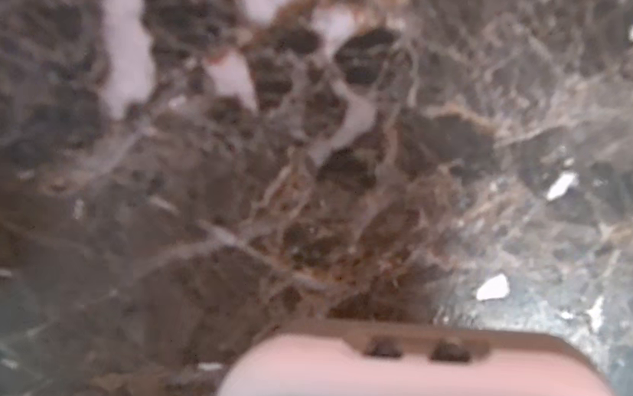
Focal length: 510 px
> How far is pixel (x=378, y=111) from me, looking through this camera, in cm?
Roughly 8.0 centimeters from the viewpoint.
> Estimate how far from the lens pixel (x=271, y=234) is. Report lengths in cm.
It's roughly 8.4 centimeters from the lens.
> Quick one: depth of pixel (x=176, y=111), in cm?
Pixel (x=176, y=111) sits about 8.0 centimeters away.
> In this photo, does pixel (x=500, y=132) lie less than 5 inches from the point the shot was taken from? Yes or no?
yes
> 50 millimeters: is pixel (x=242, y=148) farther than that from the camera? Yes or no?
yes
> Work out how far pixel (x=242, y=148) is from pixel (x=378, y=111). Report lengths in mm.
I get 21 millimeters.
